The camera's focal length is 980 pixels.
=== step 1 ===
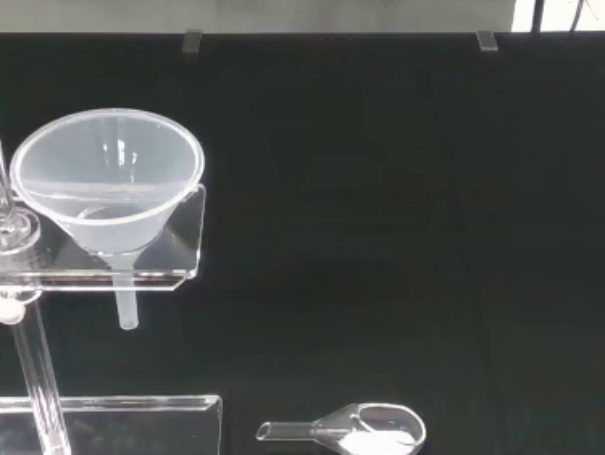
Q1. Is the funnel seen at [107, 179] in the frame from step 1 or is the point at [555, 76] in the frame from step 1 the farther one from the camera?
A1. The point at [555, 76] in the frame from step 1.

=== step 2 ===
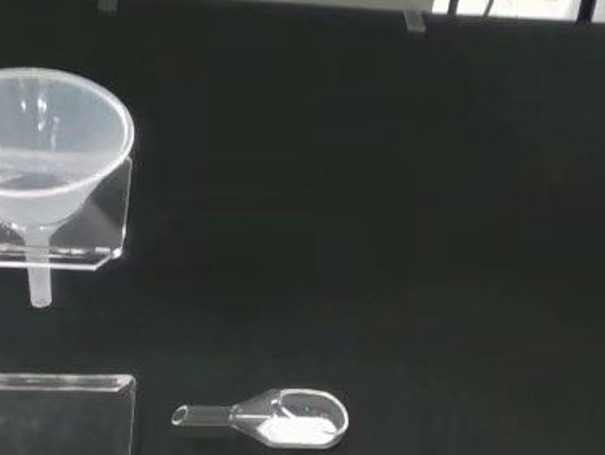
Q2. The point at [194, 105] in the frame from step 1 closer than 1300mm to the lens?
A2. Yes.

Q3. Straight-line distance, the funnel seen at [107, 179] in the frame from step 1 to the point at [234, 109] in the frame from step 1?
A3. 440mm.

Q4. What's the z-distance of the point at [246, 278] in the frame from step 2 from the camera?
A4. 702mm.

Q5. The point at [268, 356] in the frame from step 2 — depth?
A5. 647mm.

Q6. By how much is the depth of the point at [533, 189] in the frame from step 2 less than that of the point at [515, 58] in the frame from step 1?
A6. 194mm.

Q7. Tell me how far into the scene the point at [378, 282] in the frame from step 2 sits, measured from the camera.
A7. 715mm.

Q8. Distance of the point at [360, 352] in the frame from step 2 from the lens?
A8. 659mm.

